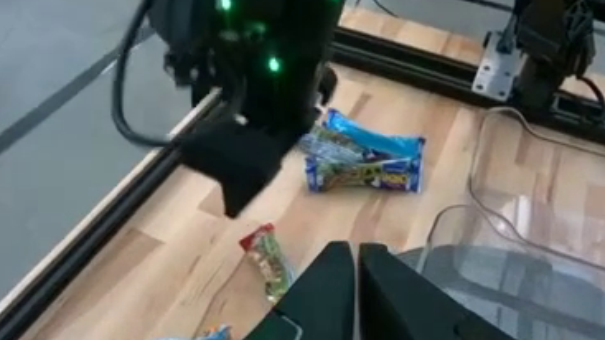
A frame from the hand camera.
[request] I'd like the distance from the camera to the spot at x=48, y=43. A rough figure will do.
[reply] 227 cm
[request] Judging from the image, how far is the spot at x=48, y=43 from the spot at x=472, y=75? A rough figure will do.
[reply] 204 cm
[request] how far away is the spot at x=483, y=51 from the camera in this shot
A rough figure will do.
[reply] 83 cm
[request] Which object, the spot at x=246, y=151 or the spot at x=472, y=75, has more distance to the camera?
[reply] The spot at x=472, y=75
